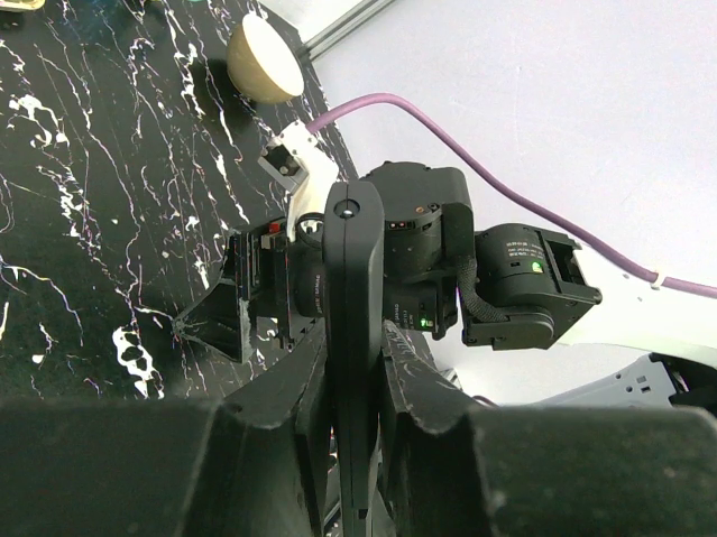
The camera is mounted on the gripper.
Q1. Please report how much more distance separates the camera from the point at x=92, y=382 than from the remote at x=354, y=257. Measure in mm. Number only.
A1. 204

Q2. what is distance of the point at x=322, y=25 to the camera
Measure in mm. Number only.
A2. 887

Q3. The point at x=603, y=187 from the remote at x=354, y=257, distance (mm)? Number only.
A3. 781

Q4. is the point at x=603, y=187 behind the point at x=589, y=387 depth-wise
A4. Yes

